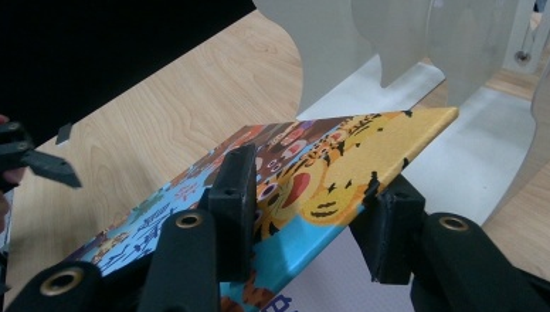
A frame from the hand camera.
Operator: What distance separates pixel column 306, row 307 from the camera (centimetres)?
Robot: About 19.9 cm from the camera.
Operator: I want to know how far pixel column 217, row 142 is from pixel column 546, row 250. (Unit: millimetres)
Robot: Looks like 286 mm.
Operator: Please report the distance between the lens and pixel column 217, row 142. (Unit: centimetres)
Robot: About 34.5 cm.
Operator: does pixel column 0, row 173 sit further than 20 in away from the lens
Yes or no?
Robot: no
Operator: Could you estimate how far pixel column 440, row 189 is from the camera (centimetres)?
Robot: It's roughly 22.9 cm from the lens.
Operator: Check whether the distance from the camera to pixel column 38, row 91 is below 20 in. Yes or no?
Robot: no
